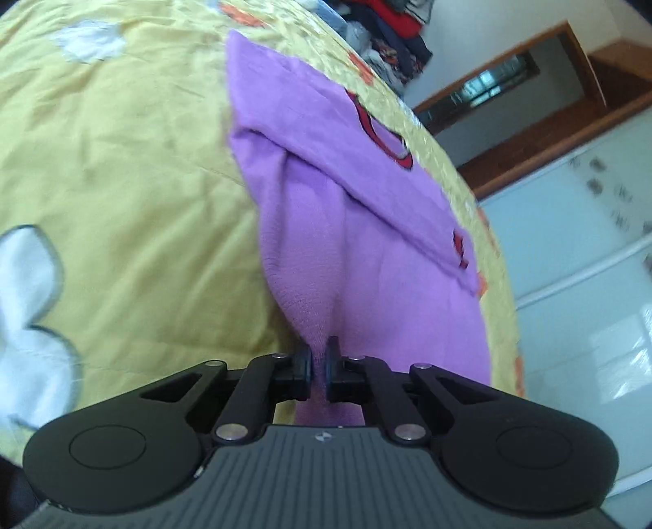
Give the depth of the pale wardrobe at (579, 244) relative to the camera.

87.6 cm

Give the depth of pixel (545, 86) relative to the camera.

251.3 cm

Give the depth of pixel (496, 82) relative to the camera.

291.9 cm

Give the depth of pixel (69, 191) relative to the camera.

10.2 cm

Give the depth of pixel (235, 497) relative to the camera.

4.0 cm

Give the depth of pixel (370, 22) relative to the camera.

141.3 cm

